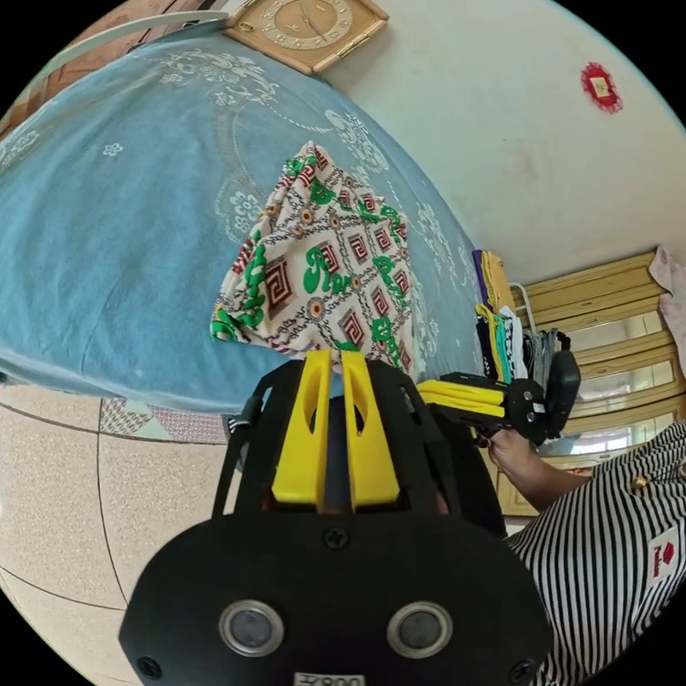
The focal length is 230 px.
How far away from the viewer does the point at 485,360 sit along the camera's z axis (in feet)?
3.21

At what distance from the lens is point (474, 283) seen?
4.071 ft

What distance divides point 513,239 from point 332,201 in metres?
1.83

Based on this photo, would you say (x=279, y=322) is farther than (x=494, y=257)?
No

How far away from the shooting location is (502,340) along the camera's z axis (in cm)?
96.1

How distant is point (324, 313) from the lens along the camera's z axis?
1.012 ft

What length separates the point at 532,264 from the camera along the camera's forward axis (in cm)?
166.6

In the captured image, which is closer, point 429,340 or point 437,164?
point 429,340

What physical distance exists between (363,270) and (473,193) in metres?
1.36

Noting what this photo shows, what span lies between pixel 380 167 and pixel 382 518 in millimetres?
894

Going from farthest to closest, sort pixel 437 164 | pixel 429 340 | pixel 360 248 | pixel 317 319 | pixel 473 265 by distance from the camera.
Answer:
1. pixel 473 265
2. pixel 437 164
3. pixel 429 340
4. pixel 360 248
5. pixel 317 319

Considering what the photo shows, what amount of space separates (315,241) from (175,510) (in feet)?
3.27

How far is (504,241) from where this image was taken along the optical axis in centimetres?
150.4

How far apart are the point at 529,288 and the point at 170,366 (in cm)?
275.7

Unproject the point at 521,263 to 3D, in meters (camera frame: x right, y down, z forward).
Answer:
(1.610, -0.748, 1.697)

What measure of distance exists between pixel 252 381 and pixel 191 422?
2.370 ft

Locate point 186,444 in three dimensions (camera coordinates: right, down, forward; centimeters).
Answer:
(-58.4, 36.7, 69.7)

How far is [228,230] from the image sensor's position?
24.6 centimetres

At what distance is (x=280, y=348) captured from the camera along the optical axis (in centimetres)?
24.8

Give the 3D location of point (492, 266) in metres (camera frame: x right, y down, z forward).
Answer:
(1.022, -0.537, 1.377)

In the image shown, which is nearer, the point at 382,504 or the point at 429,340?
the point at 382,504

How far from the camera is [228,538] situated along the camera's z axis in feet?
0.13

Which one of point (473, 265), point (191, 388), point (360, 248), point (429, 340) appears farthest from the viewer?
point (473, 265)
